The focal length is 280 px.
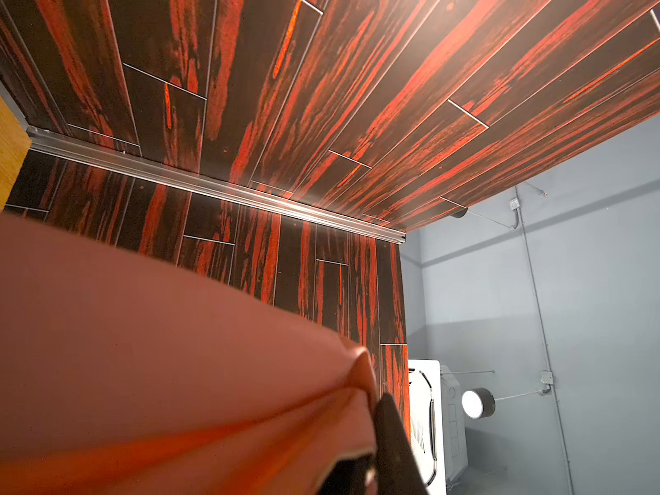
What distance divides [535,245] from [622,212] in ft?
2.121

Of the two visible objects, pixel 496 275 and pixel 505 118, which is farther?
pixel 496 275

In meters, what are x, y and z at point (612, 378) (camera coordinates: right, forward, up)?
(2.059, 1.743, -0.896)

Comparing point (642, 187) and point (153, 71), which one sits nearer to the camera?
point (153, 71)

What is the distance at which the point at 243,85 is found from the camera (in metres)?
0.469

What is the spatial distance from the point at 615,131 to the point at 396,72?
43.8 centimetres

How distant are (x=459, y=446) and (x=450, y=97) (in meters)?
2.546

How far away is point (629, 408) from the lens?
1638mm

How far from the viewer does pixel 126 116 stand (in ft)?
1.880

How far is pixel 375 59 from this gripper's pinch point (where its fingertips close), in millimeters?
434

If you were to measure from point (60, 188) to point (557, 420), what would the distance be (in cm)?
309.0

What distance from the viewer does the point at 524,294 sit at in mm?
2381

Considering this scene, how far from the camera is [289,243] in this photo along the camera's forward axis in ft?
2.714

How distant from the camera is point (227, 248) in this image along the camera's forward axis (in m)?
0.748

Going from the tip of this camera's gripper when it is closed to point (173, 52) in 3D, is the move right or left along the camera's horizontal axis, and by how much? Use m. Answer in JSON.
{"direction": "left", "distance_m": 0.229}

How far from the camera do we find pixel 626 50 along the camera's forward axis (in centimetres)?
33.4

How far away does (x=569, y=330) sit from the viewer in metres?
2.019

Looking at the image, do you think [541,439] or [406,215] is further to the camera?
[541,439]

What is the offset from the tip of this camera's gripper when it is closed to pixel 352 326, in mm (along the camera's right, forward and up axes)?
(59, 742, -171)

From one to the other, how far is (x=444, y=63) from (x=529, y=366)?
9.046 feet

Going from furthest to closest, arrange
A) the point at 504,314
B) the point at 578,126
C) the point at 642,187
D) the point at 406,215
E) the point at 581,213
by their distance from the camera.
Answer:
the point at 504,314 → the point at 581,213 → the point at 642,187 → the point at 406,215 → the point at 578,126

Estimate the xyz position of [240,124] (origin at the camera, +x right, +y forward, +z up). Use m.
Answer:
(-0.161, 0.553, 0.214)

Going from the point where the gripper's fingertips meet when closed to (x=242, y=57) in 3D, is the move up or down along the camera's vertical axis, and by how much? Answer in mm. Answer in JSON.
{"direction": "up", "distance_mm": 306}

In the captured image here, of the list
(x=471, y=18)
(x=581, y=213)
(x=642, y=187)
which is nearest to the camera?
(x=471, y=18)

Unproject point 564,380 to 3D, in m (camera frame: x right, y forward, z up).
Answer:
(1.909, 2.003, -1.016)

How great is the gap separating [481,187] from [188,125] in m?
0.660

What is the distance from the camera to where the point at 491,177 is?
62.3 cm
